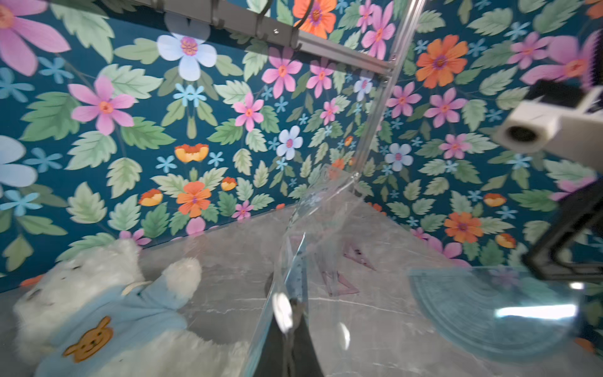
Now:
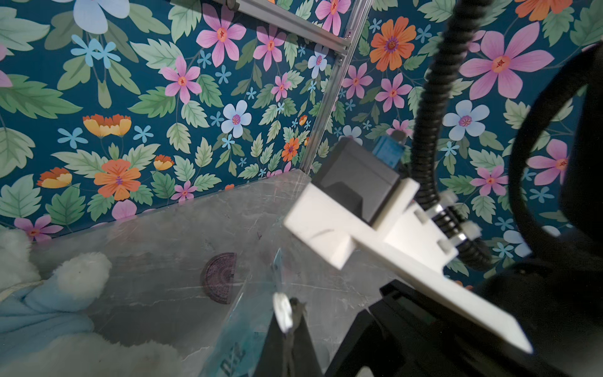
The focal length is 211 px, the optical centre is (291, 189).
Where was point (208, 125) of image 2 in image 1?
[266, 149]
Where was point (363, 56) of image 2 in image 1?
[409, 76]
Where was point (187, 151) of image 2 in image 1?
[248, 173]
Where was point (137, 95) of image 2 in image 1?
[214, 126]
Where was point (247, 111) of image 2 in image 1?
[299, 135]
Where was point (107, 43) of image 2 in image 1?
[198, 87]
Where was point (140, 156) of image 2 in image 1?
[212, 178]
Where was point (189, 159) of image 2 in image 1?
[249, 180]
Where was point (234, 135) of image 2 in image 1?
[286, 157]
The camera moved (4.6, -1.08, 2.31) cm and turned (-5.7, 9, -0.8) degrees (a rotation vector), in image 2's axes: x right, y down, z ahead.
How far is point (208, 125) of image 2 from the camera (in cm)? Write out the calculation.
In image 1: (266, 149)
Lens distortion: small
With the camera's turn undone = (266, 149) rotated by (5.7, -9, 0.8) degrees = (231, 124)
Shift in x = 231 - 208 = 23 px
Pixels from centre = 231 - 291 = -60 px
Depth = (focal length * move right - pixels from centre * move ahead) / shift = (211 * 4.6 - (-60) * 2.31) / 23 = (970.6 - (-138.6)) / 23 = 1109.2 / 23 = 48.2 cm
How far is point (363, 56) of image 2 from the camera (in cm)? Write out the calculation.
In image 1: (409, 76)
Lens distortion: small, but non-square pixels can throw off triangulation
Depth by eye ~ 64.6 cm
